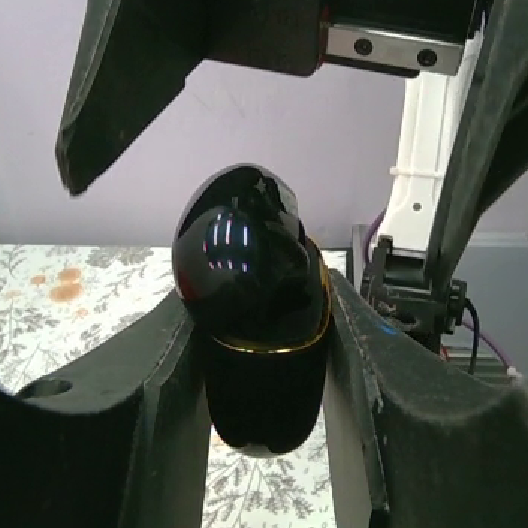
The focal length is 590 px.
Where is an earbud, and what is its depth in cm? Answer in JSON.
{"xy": [250, 275], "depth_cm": 9.7}
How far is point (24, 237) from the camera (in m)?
0.887
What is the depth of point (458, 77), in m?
0.488
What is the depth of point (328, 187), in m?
0.805
